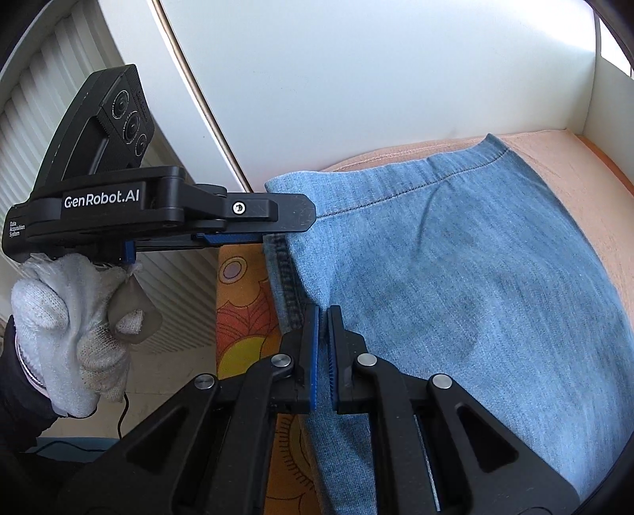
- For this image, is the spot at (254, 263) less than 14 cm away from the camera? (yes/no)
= no
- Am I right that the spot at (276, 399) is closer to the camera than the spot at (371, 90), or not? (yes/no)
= yes
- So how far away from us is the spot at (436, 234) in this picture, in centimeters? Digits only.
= 19.4
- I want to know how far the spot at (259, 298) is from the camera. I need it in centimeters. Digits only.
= 20.2
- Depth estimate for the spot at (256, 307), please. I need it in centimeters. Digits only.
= 19.8
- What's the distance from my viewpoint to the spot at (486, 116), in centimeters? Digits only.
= 25.9
